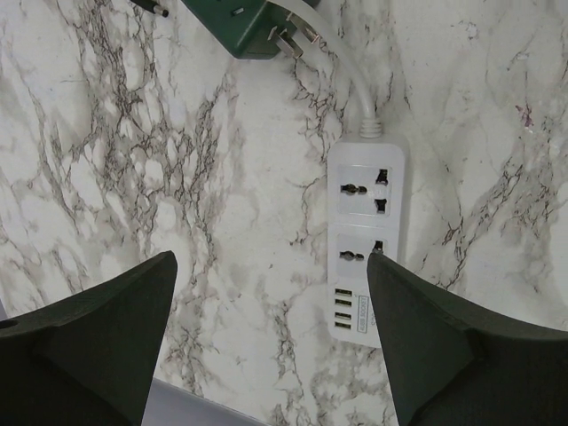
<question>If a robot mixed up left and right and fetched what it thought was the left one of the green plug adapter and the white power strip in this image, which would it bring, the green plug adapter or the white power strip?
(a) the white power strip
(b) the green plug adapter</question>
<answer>(a)</answer>
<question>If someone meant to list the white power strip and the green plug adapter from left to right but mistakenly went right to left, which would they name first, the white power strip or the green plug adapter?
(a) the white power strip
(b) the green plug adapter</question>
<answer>(a)</answer>
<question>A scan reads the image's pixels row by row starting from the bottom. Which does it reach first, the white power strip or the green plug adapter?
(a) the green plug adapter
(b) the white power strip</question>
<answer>(b)</answer>
